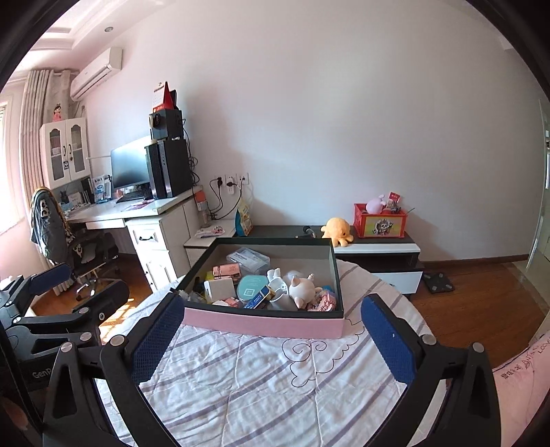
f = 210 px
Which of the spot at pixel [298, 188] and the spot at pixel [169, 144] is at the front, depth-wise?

spot at pixel [169, 144]

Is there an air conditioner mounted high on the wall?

Yes, a white air conditioner is mounted high up on the left.

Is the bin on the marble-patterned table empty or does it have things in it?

It has a pile of assorted items in it.

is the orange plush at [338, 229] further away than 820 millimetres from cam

Yes

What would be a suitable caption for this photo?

A robot gripper faces a bin of assorted items on a white marble-patterned table in a home room.

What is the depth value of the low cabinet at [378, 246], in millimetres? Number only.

1142

